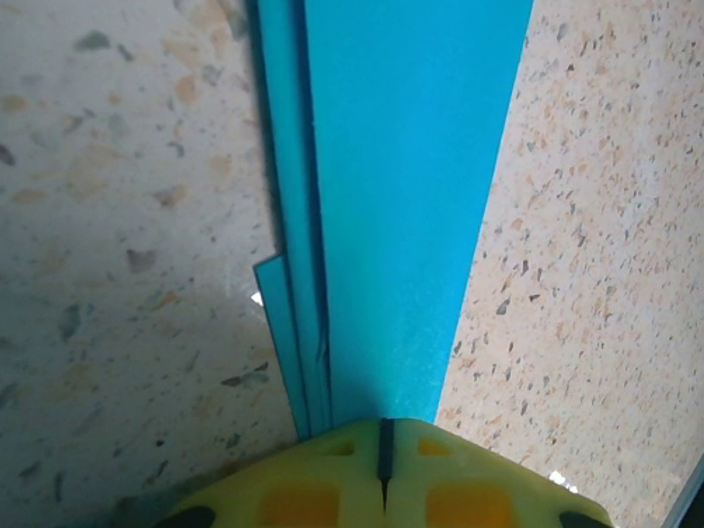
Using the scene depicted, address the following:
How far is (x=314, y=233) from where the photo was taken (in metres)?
0.072

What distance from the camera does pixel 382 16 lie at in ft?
0.223

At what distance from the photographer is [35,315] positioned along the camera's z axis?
54 mm

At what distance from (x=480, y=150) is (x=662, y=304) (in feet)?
0.431

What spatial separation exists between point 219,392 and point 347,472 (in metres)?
0.020

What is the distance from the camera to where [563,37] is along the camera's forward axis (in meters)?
0.099

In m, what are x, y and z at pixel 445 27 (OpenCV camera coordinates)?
(0.013, -0.034, 0.076)

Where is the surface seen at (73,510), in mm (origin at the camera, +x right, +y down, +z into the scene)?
(-31, 27, 62)

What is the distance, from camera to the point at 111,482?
6.5 cm

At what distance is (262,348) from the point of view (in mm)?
74

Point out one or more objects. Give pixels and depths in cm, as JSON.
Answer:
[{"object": "paper", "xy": [405, 124], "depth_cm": 7.6}]

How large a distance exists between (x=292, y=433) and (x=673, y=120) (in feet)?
0.439

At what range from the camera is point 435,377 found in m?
0.100

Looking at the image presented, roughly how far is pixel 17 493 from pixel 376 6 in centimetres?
6.8

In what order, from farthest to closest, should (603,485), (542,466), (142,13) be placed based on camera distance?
(603,485) > (542,466) > (142,13)

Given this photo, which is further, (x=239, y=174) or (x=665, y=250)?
(x=665, y=250)

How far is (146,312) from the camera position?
6.1 centimetres

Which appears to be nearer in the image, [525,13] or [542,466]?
[525,13]
